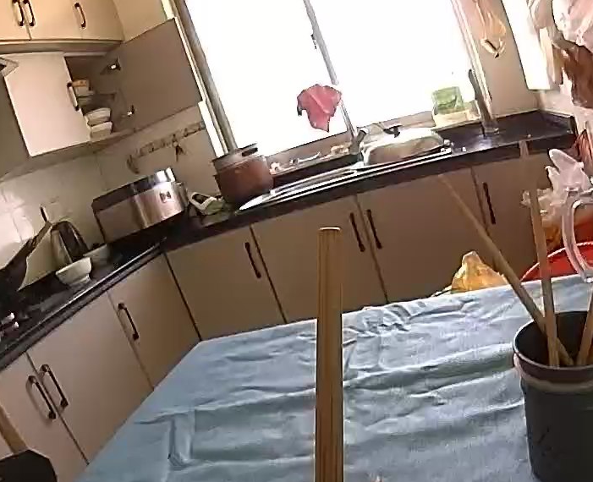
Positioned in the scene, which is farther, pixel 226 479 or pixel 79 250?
pixel 79 250

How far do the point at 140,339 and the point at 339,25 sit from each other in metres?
1.487

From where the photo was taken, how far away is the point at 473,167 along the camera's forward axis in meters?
1.494

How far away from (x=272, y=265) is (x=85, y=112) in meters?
1.188

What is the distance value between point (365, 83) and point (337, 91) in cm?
22.9

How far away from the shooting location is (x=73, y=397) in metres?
1.265

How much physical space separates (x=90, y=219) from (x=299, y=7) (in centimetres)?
132.9

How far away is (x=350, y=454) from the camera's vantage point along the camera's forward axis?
16.22 inches

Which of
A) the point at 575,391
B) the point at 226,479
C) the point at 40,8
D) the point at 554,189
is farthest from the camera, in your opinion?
the point at 40,8

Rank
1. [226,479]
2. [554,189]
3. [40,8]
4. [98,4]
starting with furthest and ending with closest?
[98,4] → [40,8] → [554,189] → [226,479]

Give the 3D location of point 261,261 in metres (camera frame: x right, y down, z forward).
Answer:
(-0.117, 0.069, 1.769)

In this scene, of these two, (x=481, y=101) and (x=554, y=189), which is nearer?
(x=554, y=189)

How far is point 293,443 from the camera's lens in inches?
17.91

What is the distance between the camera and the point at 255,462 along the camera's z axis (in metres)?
0.442

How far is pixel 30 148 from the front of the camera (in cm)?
167.0

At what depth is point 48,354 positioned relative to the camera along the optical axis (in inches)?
48.65

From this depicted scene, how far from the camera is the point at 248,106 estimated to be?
7.558ft

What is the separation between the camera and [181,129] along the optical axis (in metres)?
2.301

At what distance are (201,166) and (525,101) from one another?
1388 millimetres

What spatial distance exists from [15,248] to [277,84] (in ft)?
4.215

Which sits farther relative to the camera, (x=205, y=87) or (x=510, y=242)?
(x=205, y=87)

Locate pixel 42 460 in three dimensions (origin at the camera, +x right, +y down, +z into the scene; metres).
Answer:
(-0.084, 0.066, 0.143)

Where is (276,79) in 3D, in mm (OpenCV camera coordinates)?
(-93, -727, 2237)
